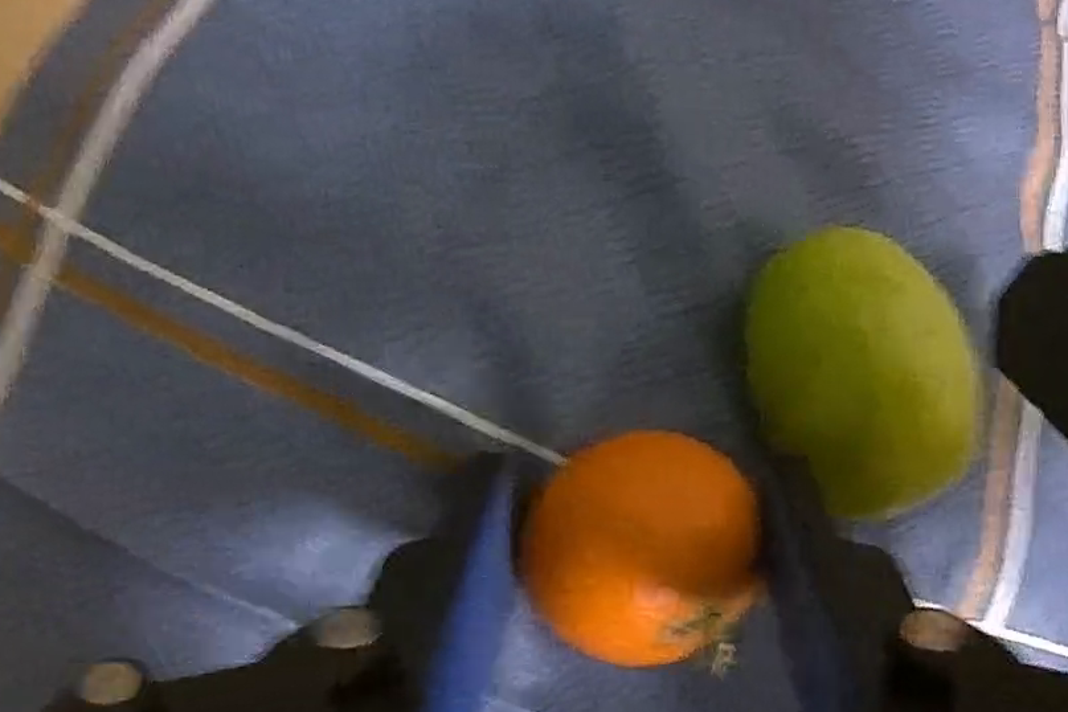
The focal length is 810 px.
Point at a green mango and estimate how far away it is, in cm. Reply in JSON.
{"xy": [862, 376], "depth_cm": 12.1}
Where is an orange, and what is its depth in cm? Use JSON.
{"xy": [635, 548], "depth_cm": 10.4}
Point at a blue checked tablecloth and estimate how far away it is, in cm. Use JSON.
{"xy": [379, 72], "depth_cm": 13.5}
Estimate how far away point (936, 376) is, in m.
0.12
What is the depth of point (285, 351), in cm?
11.8
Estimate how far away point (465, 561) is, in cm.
9.1
